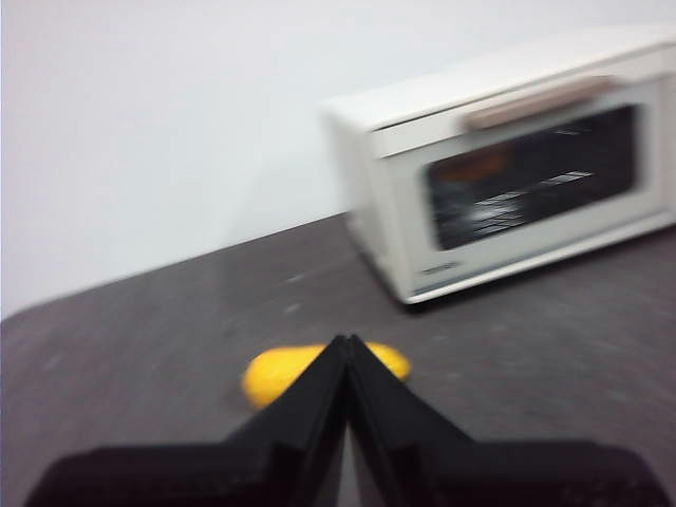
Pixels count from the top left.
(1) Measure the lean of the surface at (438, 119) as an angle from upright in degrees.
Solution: 3 deg.
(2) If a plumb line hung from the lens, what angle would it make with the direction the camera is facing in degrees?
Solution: 65 deg.
